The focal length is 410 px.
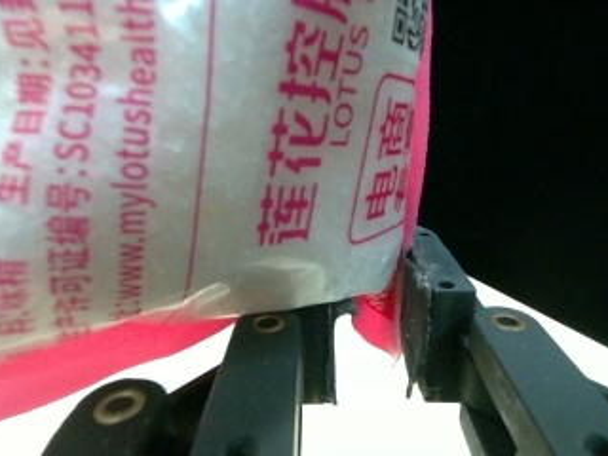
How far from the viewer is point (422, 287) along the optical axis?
0.077 m

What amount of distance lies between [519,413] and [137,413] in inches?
2.08

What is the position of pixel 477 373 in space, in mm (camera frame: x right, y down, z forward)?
(31, 26, 72)

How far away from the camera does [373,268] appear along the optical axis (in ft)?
0.269

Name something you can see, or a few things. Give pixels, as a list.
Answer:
- packet (173, 162)

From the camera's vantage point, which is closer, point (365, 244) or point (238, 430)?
point (238, 430)

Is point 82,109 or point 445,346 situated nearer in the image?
point 82,109

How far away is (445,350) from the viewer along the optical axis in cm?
7.7

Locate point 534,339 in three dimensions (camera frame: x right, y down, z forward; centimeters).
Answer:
(3.9, 1.9, 6.7)

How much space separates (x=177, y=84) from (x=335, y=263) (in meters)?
0.040

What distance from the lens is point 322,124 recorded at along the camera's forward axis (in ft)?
0.211

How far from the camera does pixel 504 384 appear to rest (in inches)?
2.36

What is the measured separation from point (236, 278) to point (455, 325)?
41mm

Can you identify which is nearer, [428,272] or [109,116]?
[109,116]

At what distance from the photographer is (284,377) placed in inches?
2.38

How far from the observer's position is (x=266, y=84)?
58mm

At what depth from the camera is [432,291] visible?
0.075m

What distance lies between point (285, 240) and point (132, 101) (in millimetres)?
31
